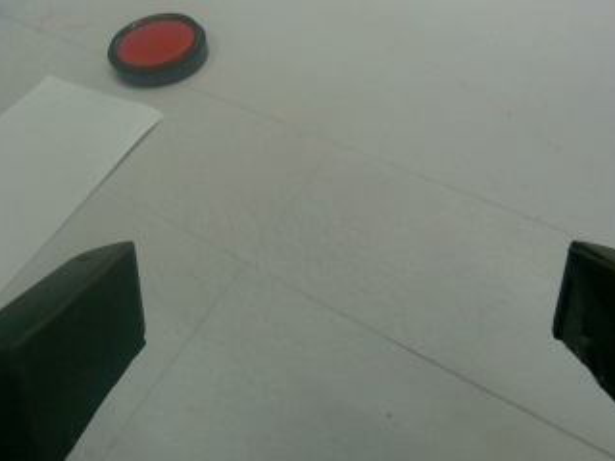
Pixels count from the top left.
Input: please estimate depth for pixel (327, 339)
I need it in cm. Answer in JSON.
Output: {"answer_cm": 18.5}
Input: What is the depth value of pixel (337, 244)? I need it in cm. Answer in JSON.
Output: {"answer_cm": 21.1}
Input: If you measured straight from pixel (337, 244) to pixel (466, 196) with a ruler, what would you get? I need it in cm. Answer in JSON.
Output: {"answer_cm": 7.5}
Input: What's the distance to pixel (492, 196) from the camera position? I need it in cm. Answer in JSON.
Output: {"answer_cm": 22.1}
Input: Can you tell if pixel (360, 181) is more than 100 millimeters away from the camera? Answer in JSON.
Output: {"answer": true}
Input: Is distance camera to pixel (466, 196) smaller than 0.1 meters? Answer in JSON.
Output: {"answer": false}
